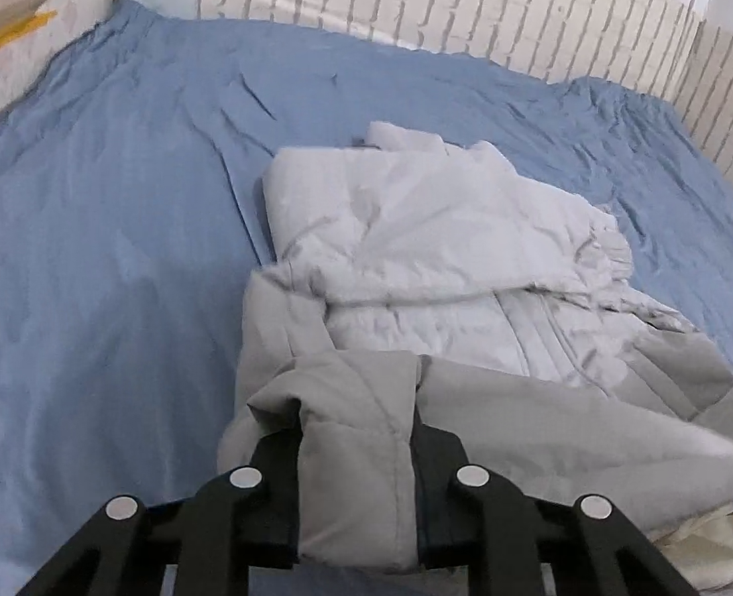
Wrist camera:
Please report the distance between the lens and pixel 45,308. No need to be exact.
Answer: roughly 28 cm
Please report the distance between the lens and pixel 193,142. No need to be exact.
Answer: roughly 50 cm
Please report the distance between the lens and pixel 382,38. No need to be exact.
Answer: roughly 108 cm
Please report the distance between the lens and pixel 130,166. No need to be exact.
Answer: roughly 44 cm
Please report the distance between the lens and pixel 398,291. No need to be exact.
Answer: roughly 32 cm
